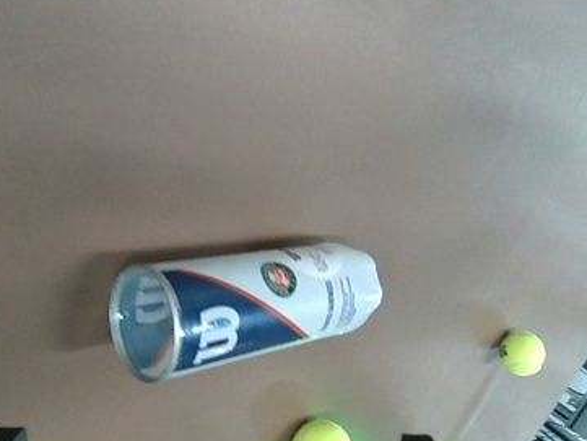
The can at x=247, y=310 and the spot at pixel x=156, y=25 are 18 cm apart.
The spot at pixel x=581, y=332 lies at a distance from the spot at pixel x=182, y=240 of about 118 cm.
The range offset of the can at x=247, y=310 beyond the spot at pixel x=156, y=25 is 6 cm.
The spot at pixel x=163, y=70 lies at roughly 36 cm from the camera.
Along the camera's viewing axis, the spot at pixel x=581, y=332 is 137 cm out.
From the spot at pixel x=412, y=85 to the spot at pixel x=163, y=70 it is 24 cm.
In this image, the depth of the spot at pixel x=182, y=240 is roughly 43 cm.
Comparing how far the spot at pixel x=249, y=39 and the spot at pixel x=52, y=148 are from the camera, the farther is the spot at pixel x=249, y=39.
